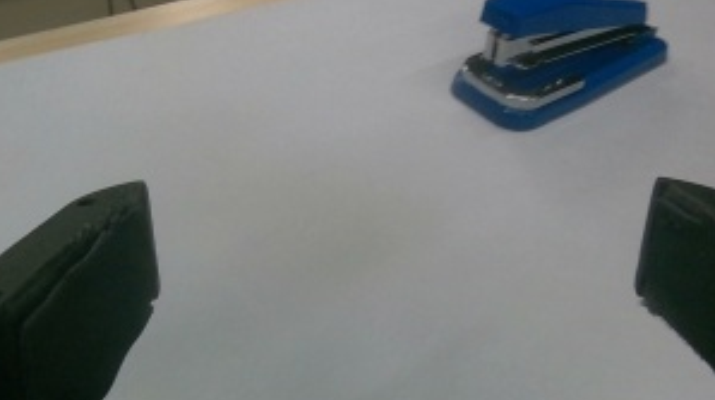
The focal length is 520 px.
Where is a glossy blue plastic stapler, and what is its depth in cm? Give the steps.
Location: (574, 41)
Opposite edges: (453, 92), (638, 0)
Span in the image = √((638 - 453)² + (92 - 0)²) = 207 px
Actual span ≈ 11.5 cm
Distance from the camera = focal length × actual span / span in the image = 520 × 11.5 / 207 = 28.9 cm
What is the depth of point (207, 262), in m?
0.21
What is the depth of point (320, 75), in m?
0.31
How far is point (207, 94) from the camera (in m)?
0.30
